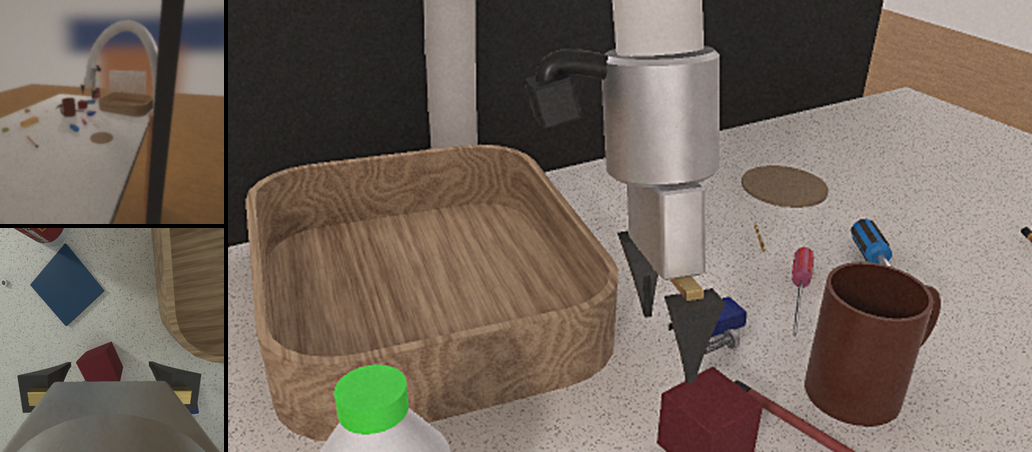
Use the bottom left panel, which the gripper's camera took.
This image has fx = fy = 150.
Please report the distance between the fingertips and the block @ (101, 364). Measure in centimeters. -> About 3.7 cm
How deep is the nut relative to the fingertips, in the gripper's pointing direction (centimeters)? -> About 10.0 cm
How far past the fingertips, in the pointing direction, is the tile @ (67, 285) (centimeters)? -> About 7.7 cm
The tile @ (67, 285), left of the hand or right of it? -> Left
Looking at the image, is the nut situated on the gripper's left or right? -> Left
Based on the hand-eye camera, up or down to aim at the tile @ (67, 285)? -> Up
